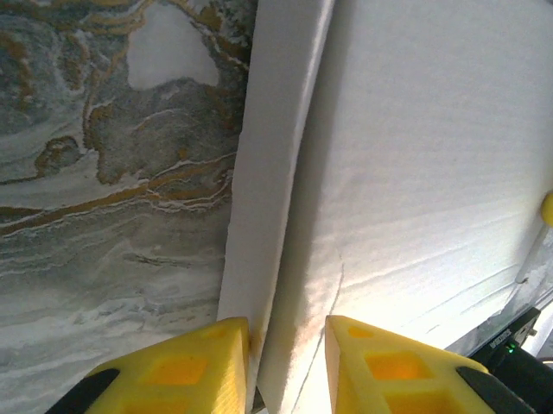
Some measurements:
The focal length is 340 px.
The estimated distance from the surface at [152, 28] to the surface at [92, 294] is 69 mm.
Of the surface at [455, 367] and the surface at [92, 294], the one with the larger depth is the surface at [92, 294].
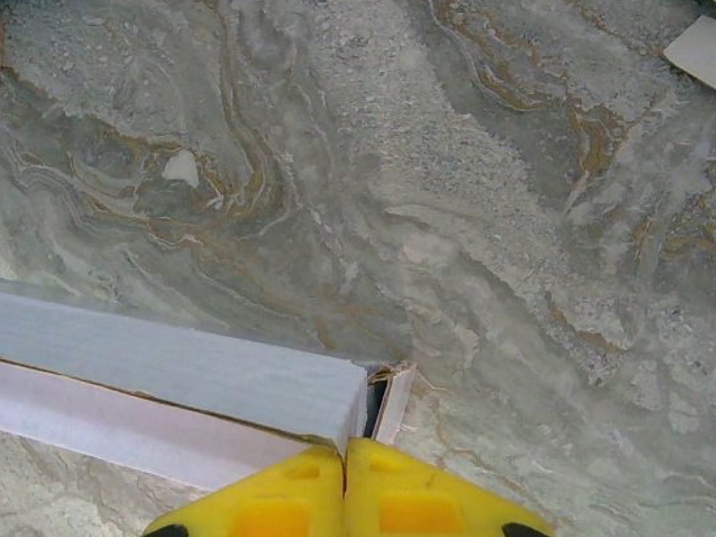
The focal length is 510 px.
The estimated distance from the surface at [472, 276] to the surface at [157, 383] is 160 mm.
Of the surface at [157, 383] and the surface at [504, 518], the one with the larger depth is the surface at [157, 383].
